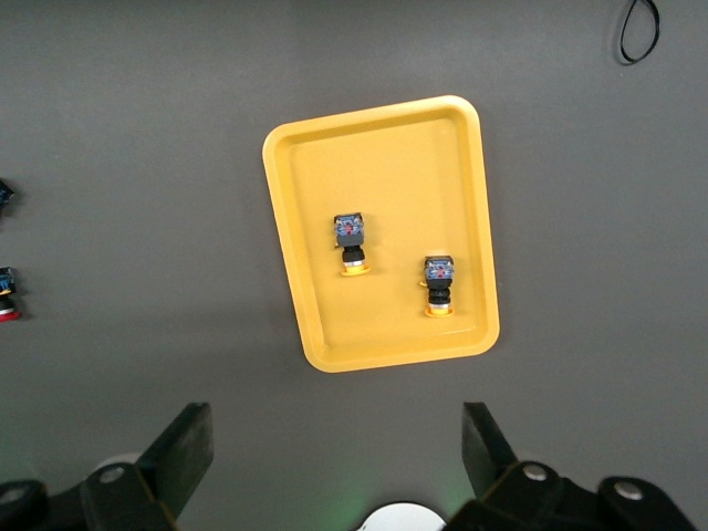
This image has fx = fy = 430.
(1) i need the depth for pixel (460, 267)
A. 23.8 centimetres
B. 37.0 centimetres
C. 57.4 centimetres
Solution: C
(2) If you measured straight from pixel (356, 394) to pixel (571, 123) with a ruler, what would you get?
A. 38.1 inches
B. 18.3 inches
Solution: B
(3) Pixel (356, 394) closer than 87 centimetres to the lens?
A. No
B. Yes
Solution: B
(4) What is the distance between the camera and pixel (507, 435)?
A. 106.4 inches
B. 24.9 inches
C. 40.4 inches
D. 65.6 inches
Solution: B
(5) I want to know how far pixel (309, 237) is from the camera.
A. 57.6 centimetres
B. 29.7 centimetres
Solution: A
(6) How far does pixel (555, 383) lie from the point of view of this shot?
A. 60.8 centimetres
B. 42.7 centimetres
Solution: A
